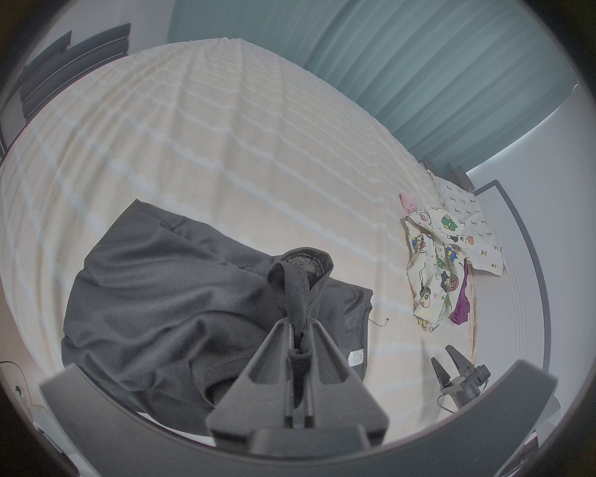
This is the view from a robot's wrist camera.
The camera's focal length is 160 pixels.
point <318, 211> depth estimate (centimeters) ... 25.9
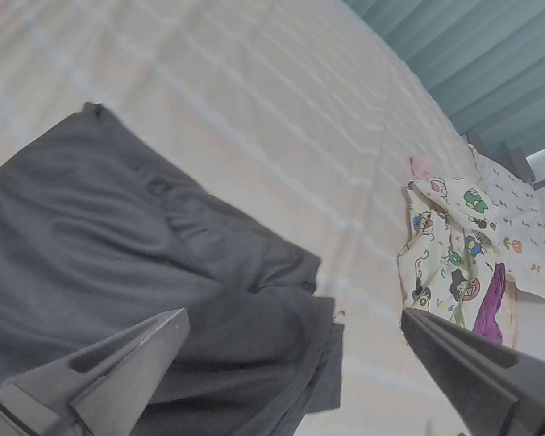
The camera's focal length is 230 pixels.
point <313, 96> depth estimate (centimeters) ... 33.9
